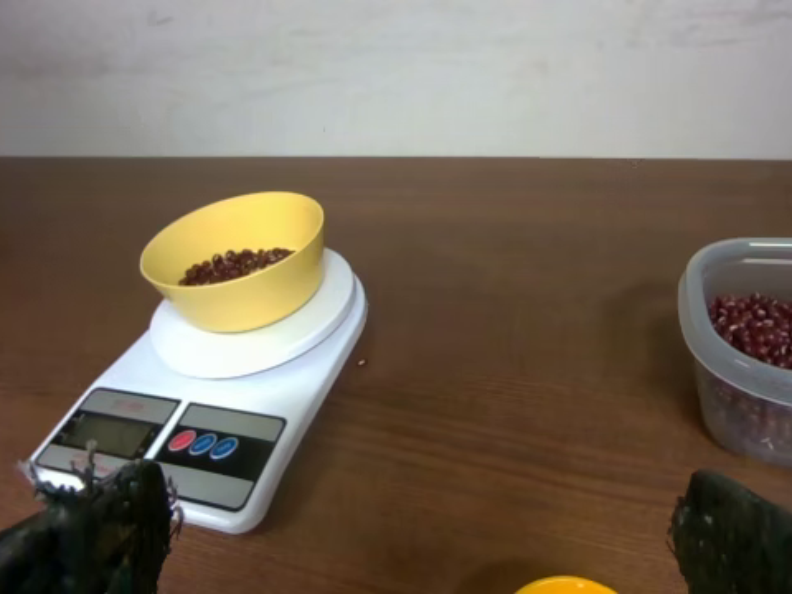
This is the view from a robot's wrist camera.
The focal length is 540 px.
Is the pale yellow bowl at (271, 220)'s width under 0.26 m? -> Yes
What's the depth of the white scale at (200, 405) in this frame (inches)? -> Roughly 12.4 in
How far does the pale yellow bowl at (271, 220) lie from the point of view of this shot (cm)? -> Roughly 39.4 cm
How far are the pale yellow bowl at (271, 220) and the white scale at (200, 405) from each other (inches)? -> Roughly 5.7 in
